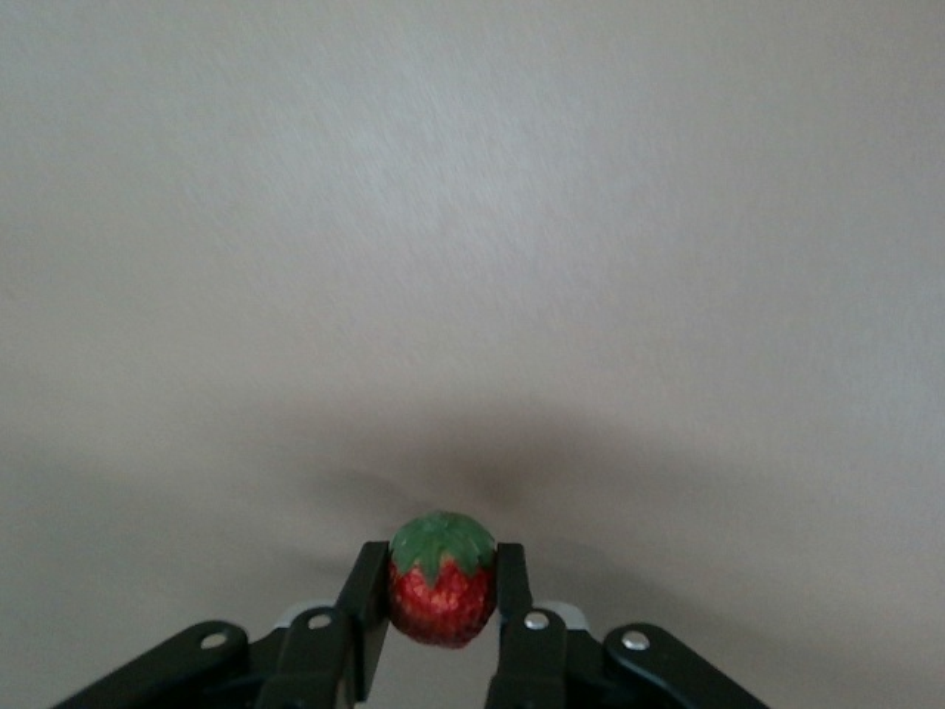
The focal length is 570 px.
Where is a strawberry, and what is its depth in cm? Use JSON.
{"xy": [442, 597], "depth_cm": 13.4}
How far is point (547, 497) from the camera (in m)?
0.181
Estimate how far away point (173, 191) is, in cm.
17.6
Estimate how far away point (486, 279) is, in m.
0.176
